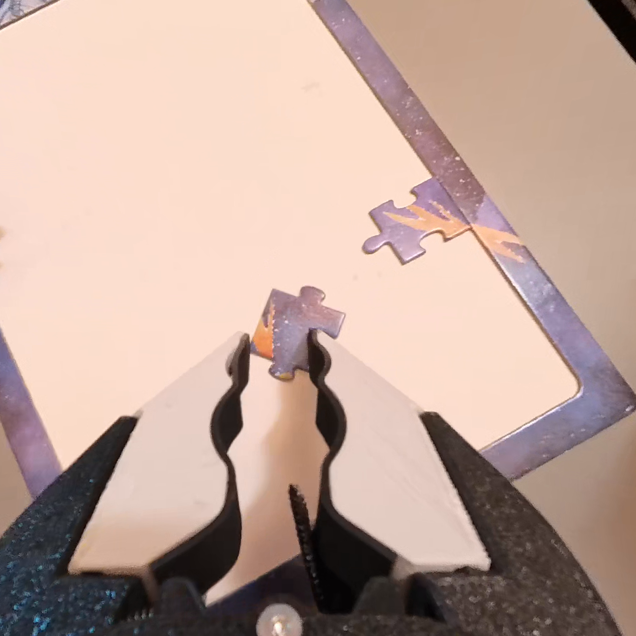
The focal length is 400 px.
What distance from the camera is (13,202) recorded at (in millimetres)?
171

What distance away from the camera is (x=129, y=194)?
175mm

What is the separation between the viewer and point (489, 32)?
206mm

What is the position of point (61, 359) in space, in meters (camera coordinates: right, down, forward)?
(-0.104, 0.018, 0.150)

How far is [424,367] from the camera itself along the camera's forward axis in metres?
0.156

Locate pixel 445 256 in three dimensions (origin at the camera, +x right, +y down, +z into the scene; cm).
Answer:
(5.0, -2.2, 17.1)

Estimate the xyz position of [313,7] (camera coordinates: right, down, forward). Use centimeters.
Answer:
(-0.4, -13.9, 20.8)

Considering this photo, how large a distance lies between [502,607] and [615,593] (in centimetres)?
12.1

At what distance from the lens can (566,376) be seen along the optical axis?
0.514 feet

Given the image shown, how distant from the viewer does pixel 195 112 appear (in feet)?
0.619

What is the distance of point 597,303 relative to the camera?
166mm

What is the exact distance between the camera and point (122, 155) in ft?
0.593

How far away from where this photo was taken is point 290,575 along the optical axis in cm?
12.9

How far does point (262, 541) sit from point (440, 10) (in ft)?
0.796
